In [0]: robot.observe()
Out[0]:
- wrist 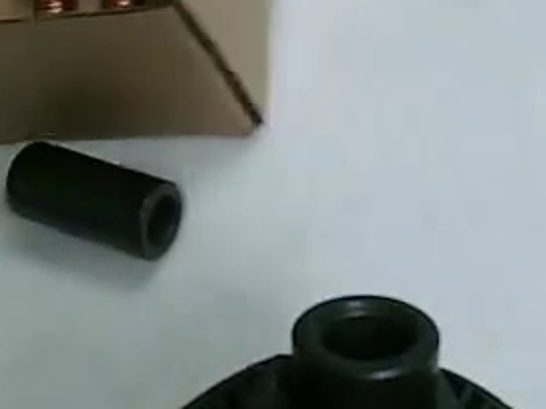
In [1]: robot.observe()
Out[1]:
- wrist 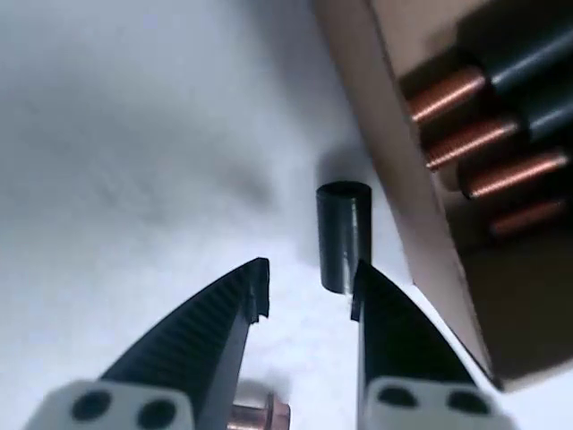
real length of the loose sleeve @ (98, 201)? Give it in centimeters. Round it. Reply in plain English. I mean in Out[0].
It comes to about 4 cm.
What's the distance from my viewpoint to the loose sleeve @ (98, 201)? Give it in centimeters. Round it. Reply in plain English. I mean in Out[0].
19 cm.
